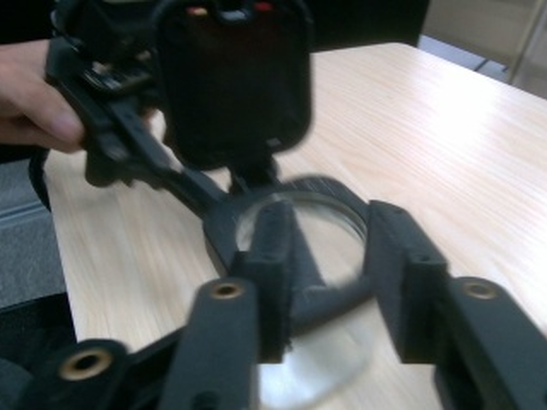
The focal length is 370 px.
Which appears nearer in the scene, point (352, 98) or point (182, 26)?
point (182, 26)

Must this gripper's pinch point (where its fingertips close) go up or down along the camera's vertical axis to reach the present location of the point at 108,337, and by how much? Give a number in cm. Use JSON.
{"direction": "down", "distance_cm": 6.7}

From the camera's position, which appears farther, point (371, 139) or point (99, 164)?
point (371, 139)

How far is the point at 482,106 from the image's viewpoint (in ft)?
1.483

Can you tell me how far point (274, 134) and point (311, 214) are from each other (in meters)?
0.042

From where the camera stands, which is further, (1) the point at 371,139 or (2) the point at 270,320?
(1) the point at 371,139

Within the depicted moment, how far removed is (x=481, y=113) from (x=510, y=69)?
1.091 metres

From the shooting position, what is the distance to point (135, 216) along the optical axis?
11.25 inches

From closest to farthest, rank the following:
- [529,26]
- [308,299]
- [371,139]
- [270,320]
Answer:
[270,320] → [308,299] → [371,139] → [529,26]

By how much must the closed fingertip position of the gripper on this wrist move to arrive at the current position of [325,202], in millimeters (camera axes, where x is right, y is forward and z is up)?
(9, 63, 8)

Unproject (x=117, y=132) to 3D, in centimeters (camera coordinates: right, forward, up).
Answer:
(-8.2, 20.0, 3.8)

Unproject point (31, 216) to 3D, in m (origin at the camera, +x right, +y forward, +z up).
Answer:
(-0.740, 1.178, -0.034)

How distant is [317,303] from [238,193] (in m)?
0.074

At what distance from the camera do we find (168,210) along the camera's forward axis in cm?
29.1

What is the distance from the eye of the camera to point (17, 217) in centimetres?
117.0

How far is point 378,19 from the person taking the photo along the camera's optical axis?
995 mm

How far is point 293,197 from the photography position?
0.583 ft

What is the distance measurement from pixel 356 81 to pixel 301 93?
1.198ft

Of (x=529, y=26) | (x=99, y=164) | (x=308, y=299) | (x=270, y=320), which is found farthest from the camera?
(x=529, y=26)

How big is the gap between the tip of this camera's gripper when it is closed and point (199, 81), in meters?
0.081

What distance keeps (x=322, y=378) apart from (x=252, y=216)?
9.5cm

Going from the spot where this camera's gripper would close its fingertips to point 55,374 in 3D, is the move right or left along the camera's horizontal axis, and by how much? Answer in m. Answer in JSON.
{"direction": "left", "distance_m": 0.048}

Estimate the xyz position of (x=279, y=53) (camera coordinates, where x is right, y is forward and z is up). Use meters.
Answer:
(0.003, 0.155, 0.063)

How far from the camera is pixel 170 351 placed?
0.221 feet

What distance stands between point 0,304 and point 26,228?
0.272m

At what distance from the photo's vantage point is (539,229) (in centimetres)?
28.1

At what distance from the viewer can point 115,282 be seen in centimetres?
23.8
